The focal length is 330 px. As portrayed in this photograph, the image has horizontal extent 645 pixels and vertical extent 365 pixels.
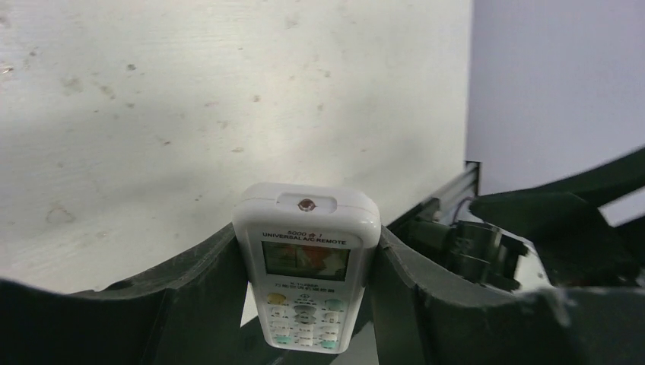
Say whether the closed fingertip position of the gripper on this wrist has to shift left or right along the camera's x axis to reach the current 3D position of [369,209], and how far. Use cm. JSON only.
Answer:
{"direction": "right", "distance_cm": 2.1}

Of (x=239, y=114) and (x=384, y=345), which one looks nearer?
(x=384, y=345)

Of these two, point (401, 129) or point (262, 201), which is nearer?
point (262, 201)

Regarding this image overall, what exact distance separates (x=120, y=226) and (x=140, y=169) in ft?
0.124

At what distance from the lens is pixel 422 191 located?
531 millimetres

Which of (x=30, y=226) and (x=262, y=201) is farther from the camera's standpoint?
(x=30, y=226)

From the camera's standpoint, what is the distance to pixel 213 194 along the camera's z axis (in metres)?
0.253

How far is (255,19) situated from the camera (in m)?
0.256

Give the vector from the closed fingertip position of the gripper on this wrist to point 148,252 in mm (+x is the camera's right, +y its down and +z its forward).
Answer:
(-112, 28, 74)

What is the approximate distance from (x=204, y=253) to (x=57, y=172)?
14.0cm

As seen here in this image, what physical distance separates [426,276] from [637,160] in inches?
8.66

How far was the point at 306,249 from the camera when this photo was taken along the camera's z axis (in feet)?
0.366

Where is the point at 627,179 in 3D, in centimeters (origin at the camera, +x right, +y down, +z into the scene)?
(19.3, -0.4, 20.4)

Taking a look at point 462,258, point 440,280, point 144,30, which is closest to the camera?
point 440,280

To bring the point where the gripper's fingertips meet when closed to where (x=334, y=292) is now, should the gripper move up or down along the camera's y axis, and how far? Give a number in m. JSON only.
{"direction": "down", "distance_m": 0.025}

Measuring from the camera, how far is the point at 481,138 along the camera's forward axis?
68.6cm

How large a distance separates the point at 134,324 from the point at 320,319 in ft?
0.339

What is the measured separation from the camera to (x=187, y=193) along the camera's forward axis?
0.778 ft

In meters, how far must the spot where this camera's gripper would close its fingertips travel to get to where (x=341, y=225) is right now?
0.048

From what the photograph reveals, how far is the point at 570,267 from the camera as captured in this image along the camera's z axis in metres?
0.228

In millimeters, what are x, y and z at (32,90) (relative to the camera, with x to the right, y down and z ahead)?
(-148, -49, 167)

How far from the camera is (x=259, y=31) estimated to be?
0.260m

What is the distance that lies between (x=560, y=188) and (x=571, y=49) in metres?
0.480

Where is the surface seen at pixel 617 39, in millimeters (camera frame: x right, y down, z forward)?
(462, -229, 506)

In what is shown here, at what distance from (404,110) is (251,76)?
0.825 feet

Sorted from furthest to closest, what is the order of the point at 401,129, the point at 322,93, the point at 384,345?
the point at 401,129 → the point at 322,93 → the point at 384,345

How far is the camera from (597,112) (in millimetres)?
547
